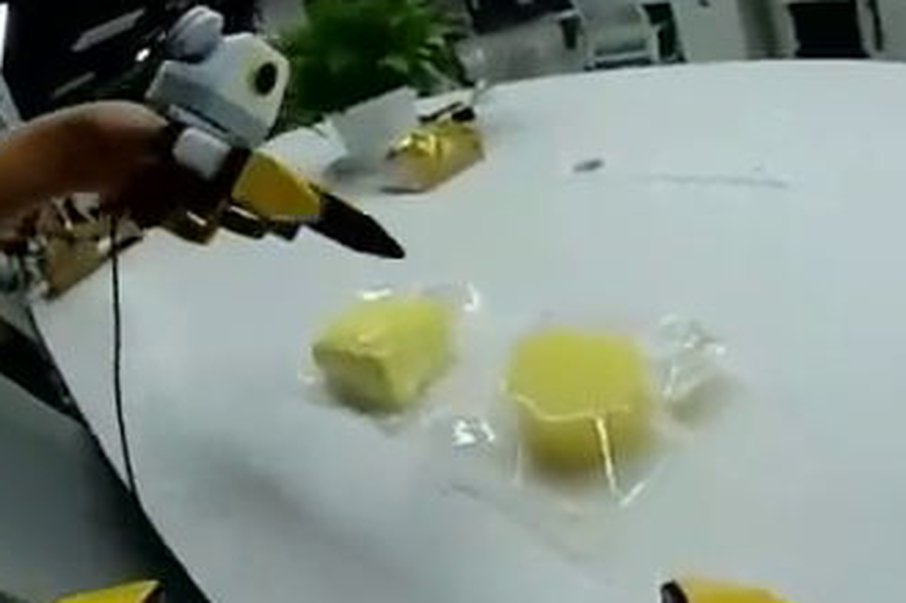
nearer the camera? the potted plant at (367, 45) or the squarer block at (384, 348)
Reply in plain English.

From the camera's viewpoint, the closer of the potted plant at (367, 45) and the squarer block at (384, 348) is the squarer block.

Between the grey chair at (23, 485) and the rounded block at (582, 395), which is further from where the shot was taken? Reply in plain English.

Ranking the rounded block at (582, 395) and the grey chair at (23, 485) by depth, the farther comes out as the grey chair.

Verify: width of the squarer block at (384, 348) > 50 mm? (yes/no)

yes

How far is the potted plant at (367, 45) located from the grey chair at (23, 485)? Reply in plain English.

The straight-line distance between the potted plant at (367, 45) and the grey chair at (23, 485) is 0.796 m.

